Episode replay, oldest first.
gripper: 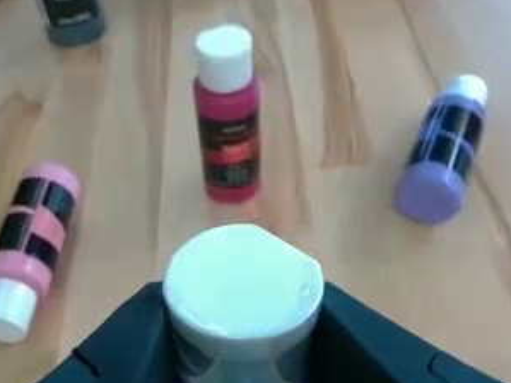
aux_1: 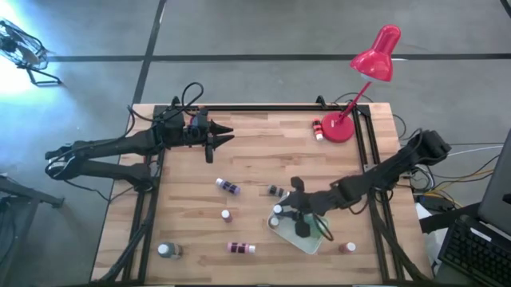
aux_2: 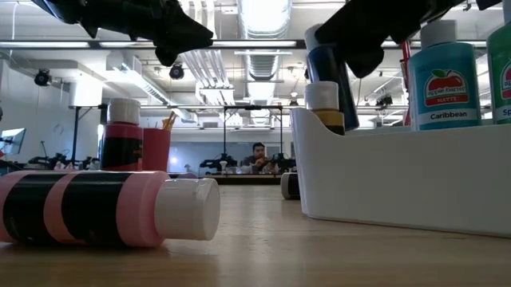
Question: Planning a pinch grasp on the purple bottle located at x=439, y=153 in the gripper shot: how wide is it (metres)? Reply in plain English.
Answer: Around 0.032 m across.

